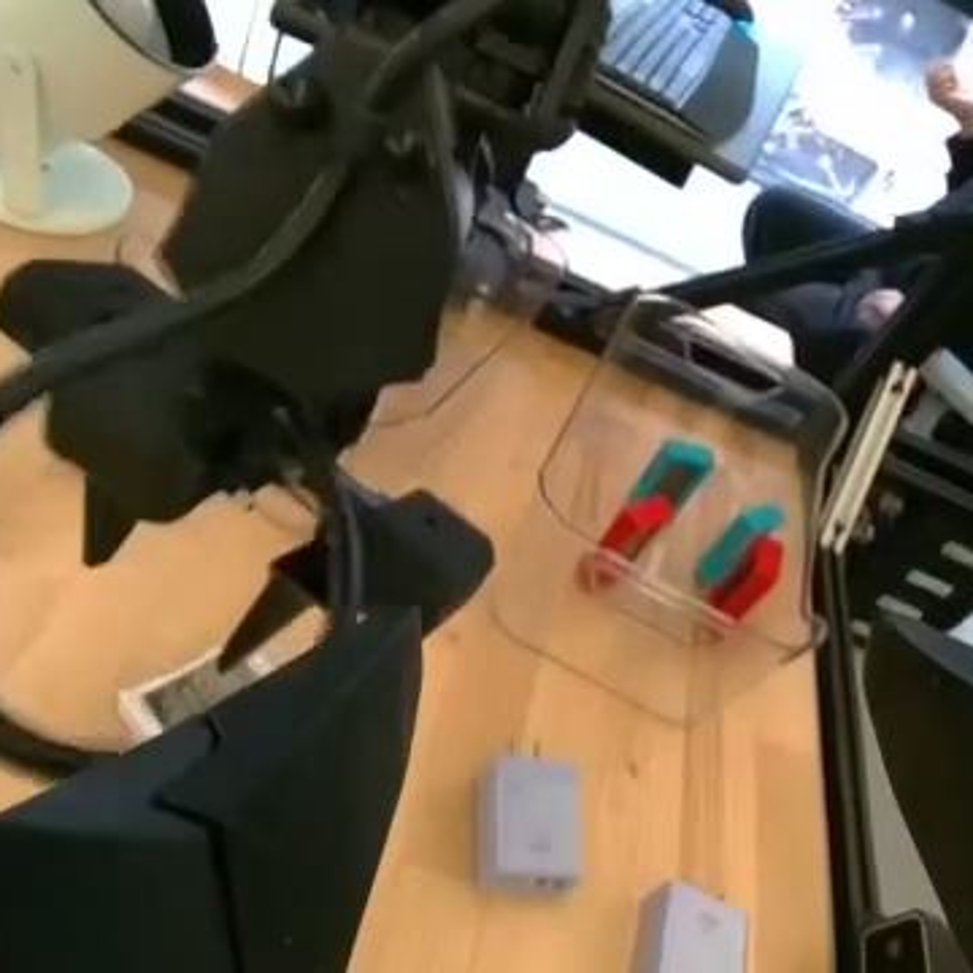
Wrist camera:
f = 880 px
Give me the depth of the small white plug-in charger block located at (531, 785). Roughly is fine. That's 41 centimetres.
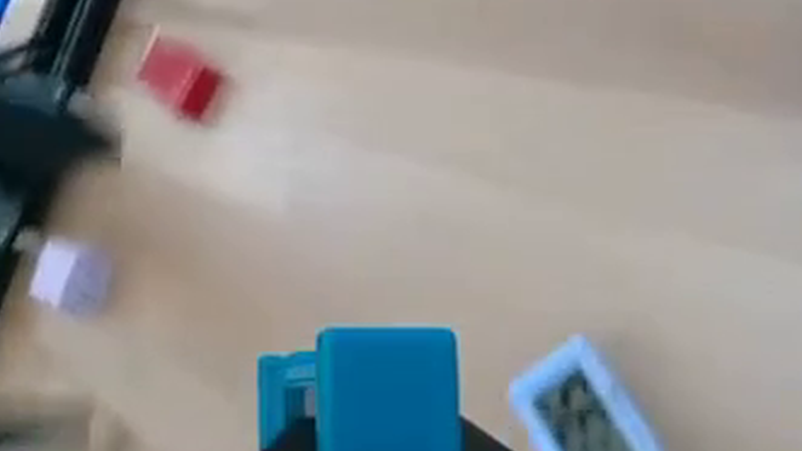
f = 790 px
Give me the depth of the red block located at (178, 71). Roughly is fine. That's 48 centimetres.
